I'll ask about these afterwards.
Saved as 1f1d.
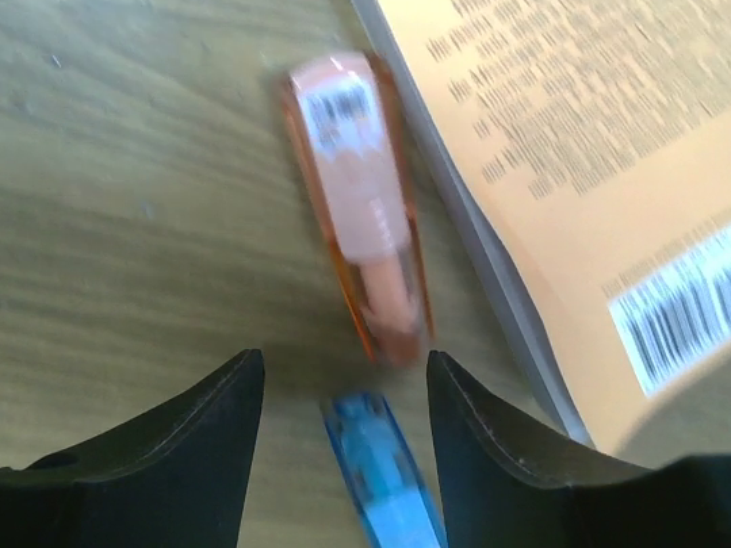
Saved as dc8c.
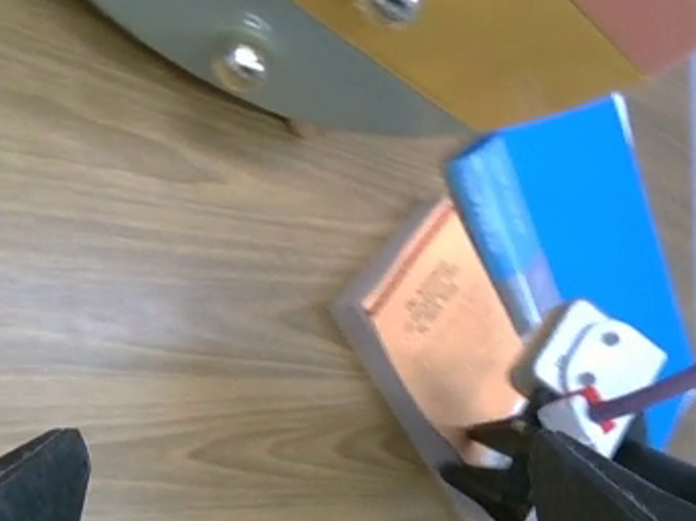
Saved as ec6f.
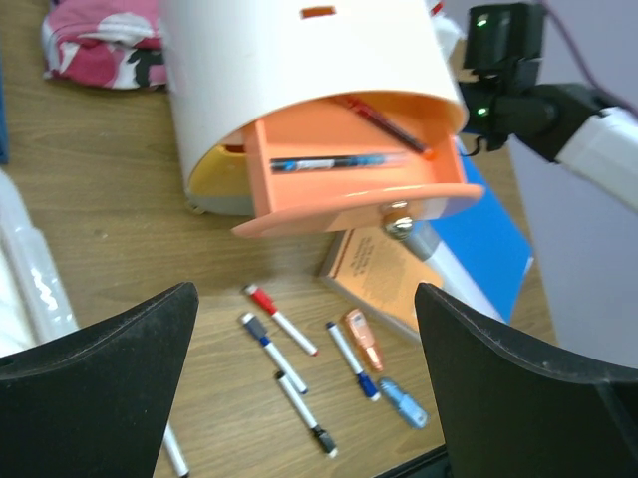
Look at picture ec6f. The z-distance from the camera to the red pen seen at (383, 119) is 33 centimetres.
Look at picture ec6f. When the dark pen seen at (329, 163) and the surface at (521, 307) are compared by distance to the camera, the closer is the dark pen seen at (329, 163).
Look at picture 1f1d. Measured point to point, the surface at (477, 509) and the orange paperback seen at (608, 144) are 10 centimetres apart.
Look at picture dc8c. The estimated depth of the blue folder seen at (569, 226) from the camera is 59 centimetres.
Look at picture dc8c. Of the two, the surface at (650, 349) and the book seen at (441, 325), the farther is the book seen at (441, 325).
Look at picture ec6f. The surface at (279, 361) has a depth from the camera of 42 centimetres.
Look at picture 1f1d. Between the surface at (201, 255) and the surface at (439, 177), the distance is 7 centimetres.
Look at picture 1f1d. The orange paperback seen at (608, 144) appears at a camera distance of 13 centimetres.
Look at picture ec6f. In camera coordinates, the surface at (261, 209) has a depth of 25 centimetres.
